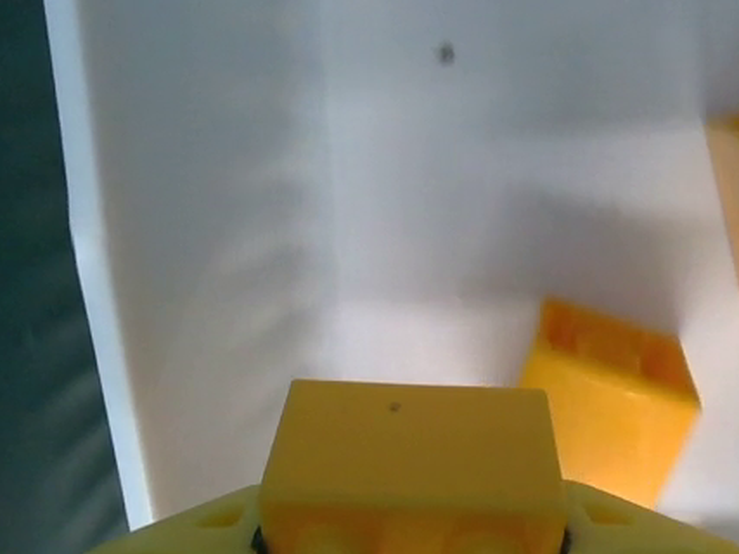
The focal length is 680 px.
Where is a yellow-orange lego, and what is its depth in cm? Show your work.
Position in the image: (615, 380)
Edges: (522, 377), (689, 430)
Apparent size = sqrt((689 - 522)^2 + (430 - 377)^2) = 175 px
True size: about 3.0 cm
Depth = focal length * true size / apparent size = 680 * 3.0 / 175 = 11.7 cm
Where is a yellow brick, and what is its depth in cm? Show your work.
Position in the image: (414, 513)
Edges: (263, 530), (563, 530)
Apparent size = 563 - 263 = 300 px
True size: about 3.1 cm
Depth = focal length * true size / apparent size = 680 * 3.1 / 300 = 7.0 cm
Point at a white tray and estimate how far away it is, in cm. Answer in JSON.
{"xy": [310, 198], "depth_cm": 15.7}
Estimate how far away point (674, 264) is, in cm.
14.3
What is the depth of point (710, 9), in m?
0.13
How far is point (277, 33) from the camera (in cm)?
14.4
